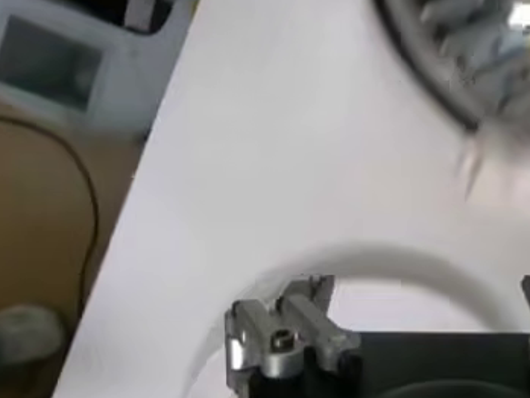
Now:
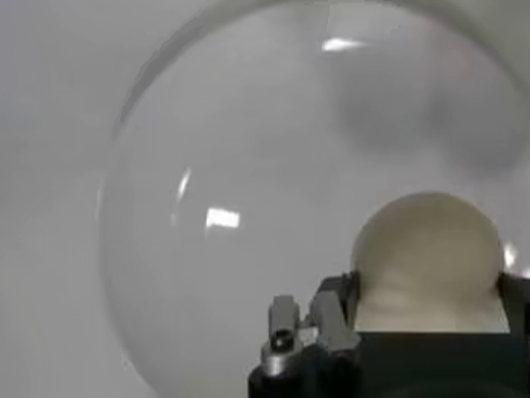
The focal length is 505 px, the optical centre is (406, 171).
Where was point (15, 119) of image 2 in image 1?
[120, 339]
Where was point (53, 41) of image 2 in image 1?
[158, 285]
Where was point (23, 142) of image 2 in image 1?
[123, 356]
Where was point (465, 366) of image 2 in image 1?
on the gripper
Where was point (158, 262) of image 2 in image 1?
out of view
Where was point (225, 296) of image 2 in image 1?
out of view
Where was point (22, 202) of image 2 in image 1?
out of view
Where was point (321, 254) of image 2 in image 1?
out of view
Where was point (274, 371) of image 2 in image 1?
on the gripper
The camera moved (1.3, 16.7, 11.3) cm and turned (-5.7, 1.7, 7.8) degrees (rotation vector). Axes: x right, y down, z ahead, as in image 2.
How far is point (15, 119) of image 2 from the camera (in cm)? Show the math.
Same point in image 1: (120, 339)
Lens distortion: small
Without the rotation = (120, 339) rotated by (5.7, -1.7, -7.8) degrees = (131, 324)
Disparity in y = 324 - 119 = 205 px
Pixels from centre = 324 - 171 = 153 px
Depth = (focal length · move down - pixels from centre · move ahead) / disparity = (505 · 16.7 - 153 · 11.3) / 205 = (8433.5 - 1728.9) / 205 = 6704.6 / 205 = 32.7 cm
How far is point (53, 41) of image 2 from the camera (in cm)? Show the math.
Same point in image 1: (158, 285)
Lens distortion: small
Without the rotation = (158, 285) rotated by (5.7, -1.7, -7.8) degrees = (159, 268)
Disparity in y = 268 - 41 = 227 px
Pixels from centre = 268 - 171 = 97 px
Depth = (focal length · move down - pixels from centre · move ahead) / disparity = (505 · 16.7 - 97 · 11.3) / 227 = (8433.5 - 1096.1) / 227 = 7337.4 / 227 = 32.3 cm
